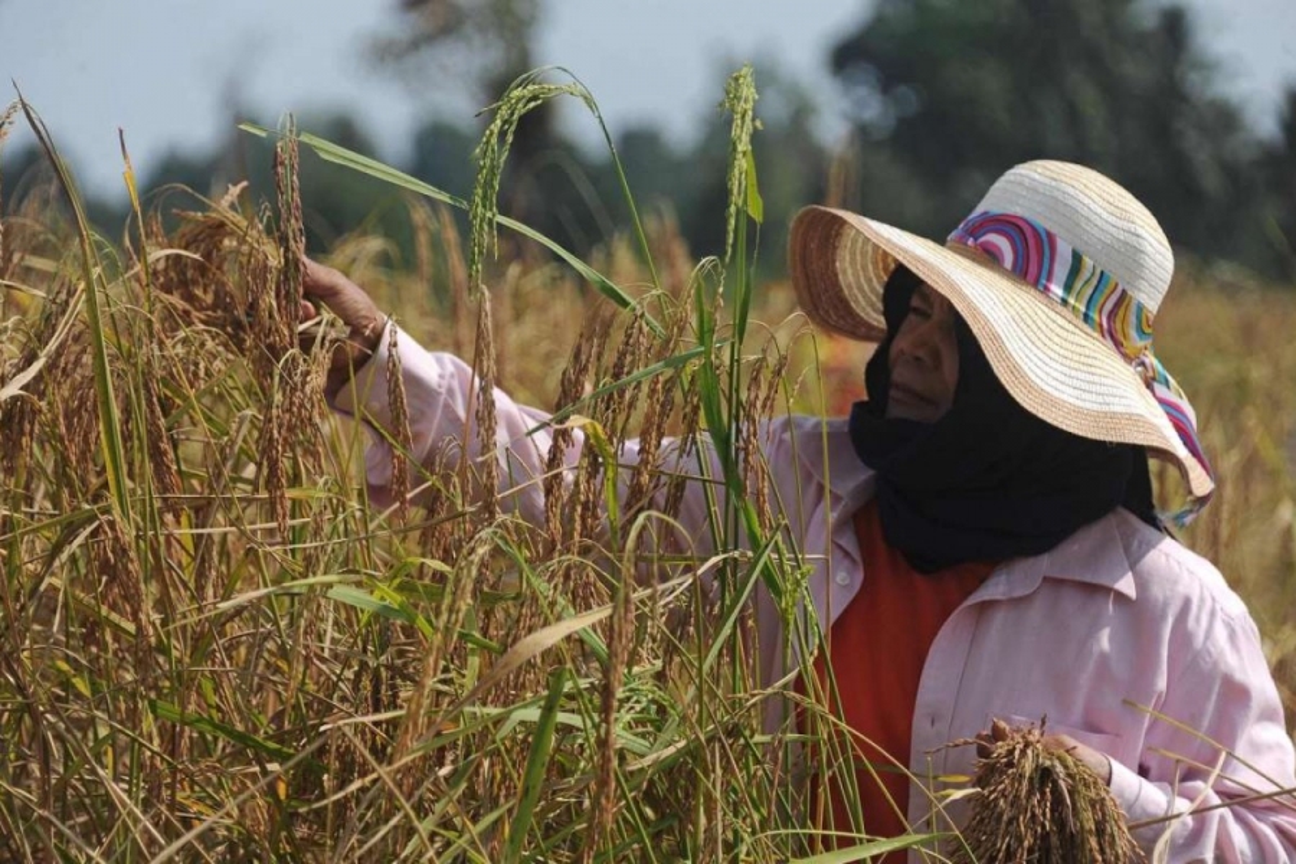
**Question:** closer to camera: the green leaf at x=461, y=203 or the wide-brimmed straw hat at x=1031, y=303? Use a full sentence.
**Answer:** Of the green leaf at x=461, y=203 and the wide-brimmed straw hat at x=1031, y=303, the one in front from the camera's view is the green leaf.

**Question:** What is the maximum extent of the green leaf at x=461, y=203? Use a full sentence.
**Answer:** The estimated length of the green leaf at x=461, y=203 is 1.1 ft.

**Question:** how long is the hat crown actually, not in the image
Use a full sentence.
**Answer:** End to end, the hat crown spans about 0.6 ft.

